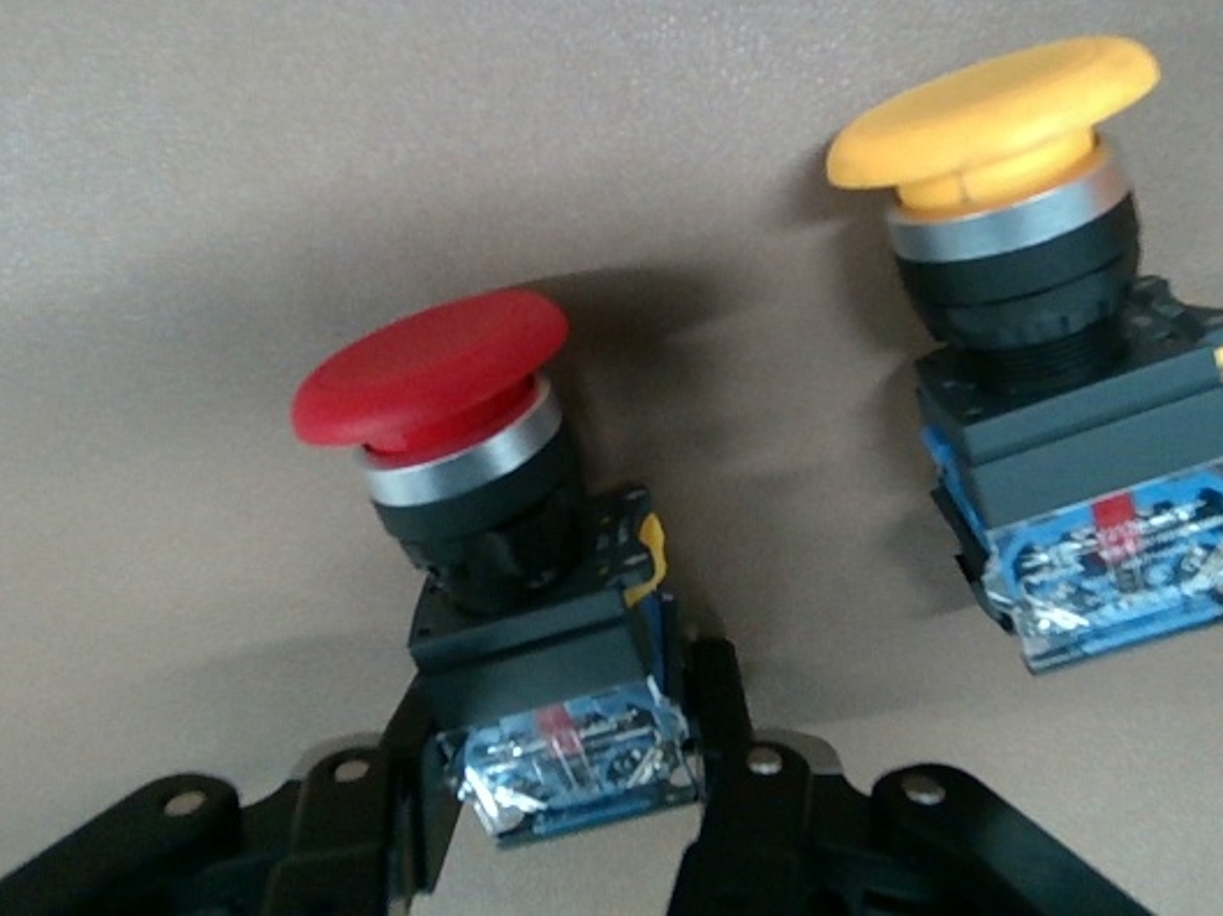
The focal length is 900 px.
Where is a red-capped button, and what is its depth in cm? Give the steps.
Pixel: (440, 378)
Endpoints: (294, 429), (564, 339)
Span in pixels = sqrt((564 - 294)**2 + (429 - 339)**2) = 285 px
Actual span ~ 3.7 cm
Distance from the camera = focal length * actual span / span in pixels = 900 * 3.7 / 285 = 11.7 cm
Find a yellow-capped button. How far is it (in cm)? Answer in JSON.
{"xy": [995, 130], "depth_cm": 9.8}
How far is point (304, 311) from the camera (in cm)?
13.7
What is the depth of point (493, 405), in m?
0.118
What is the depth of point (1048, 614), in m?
0.115
